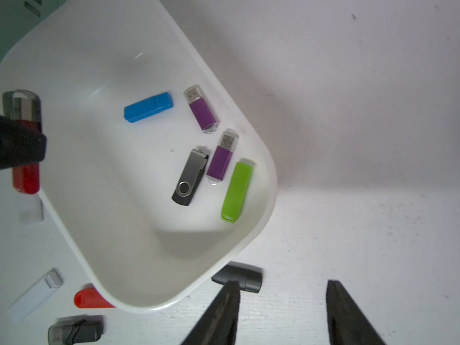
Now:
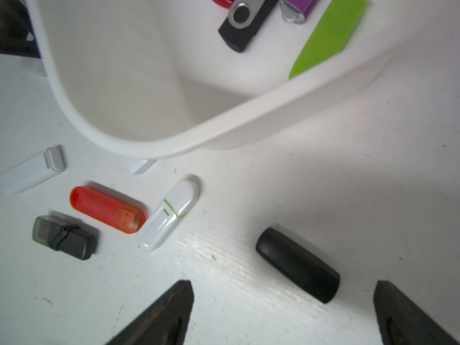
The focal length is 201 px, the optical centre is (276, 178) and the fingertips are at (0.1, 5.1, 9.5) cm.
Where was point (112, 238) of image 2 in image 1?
[115, 316]
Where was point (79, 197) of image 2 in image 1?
[82, 298]
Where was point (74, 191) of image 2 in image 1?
[77, 296]
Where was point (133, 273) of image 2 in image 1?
[136, 332]
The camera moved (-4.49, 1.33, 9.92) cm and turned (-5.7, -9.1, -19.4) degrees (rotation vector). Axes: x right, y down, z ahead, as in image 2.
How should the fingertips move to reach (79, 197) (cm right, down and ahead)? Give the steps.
Match in image 1: (82, 298)
Lens distortion: small
Corrected for the turn = (82, 298) rotated by (5.7, 9.1, 19.4) degrees = (121, 206)
Disparity in x = 121 − 79 = 42 px
Pixels from centre = 121 − 276 = -155 px
Depth = (focal length × move right − pixels from centre × move ahead) ÷ disparity = (201 × (-4.49) − (-155) × 9.92) ÷ 42 = (-902.49 − (-1537.6)) ÷ 42 = 635.11 ÷ 42 = 15.1 cm
Right of the camera = (x − centre x) × depth ÷ focal length = (79 − 276) × 15.1 ÷ 201 = -14.8 cm
Down from the camera = (y − centre y) × depth ÷ focal length = (197 − 178) × 15.1 ÷ 201 = 1.4 cm
From the fingertips = (right, down, depth) − fingertips = (-14.8, 1.4, 15.1) − (0.1, 5.1, 9.5) = (-14.9, -3.7, 5.6) cm
If I closed now, would that point be between the fingertips? no
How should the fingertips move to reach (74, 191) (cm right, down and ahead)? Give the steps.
Match in image 1: (77, 296)
Lens distortion: small
Corrected for the turn = (77, 296) rotated by (5.7, 9.1, 19.4) degrees = (118, 203)
Disparity in x = 118 − 74 = 44 px
Pixels from centre = 118 − 276 = -158 px
Depth = (focal length × move right − pixels from centre × move ahead) ÷ disparity = (201 × (-4.49) − (-158) × 9.92) ÷ 44 = (-902.49 − (-1567.36)) ÷ 44 = 664.87 ÷ 44 = 15.1 cm
Right of the camera = (x − centre x) × depth ÷ focal length = (74 − 276) × 15.1 ÷ 201 = -15.2 cm
Down from the camera = (y − centre y) × depth ÷ focal length = (191 − 178) × 15.1 ÷ 201 = 1.0 cm
From the fingertips = (right, down, depth) − fingertips = (-15.2, 1.0, 15.1) − (0.1, 5.1, 9.5) = (-15.3, -4.1, 5.6) cm
If I closed now, would that point be between the fingertips? no
